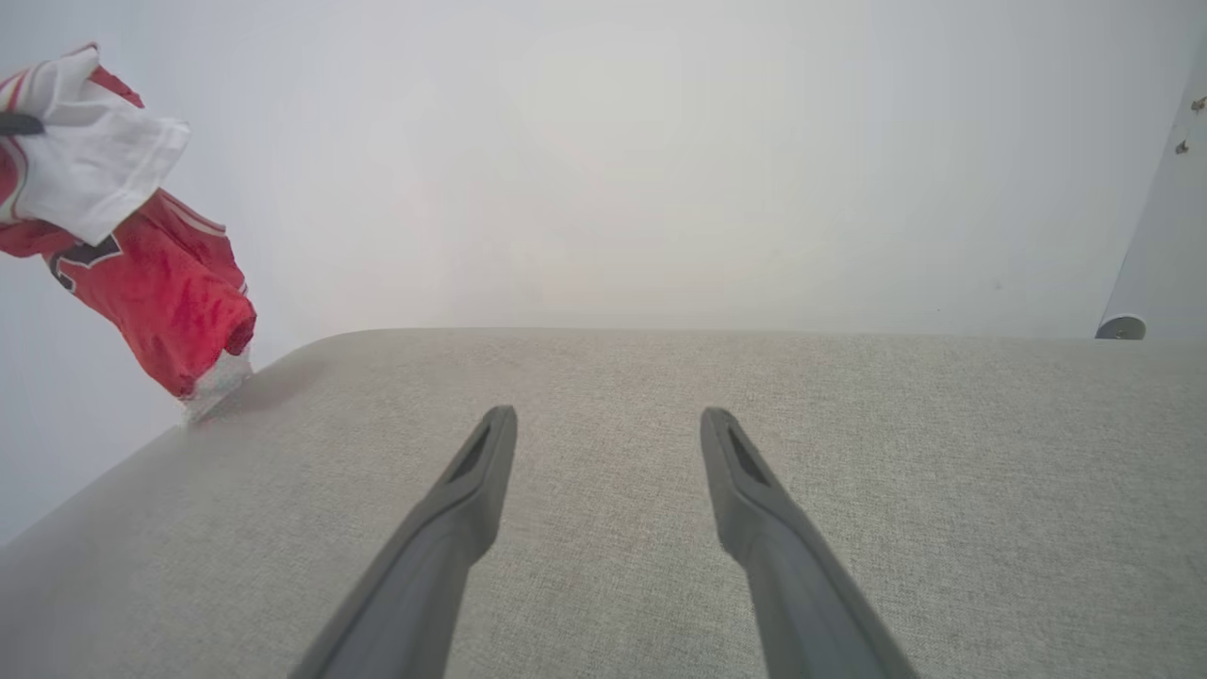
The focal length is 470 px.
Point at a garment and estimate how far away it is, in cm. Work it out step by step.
Location: (157, 276)
Opposite edges: (108, 318), (196, 213)
Size in the image = √((196 - 108)² + (318 - 213)²) = 137 px
Physical size ≈ 11.0 cm
Depth = focal length × physical size / size in the image = 470 × 11.0 / 137 = 37.7 cm
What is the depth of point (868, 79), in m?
0.428
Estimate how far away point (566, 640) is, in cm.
20.1
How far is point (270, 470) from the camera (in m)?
0.360
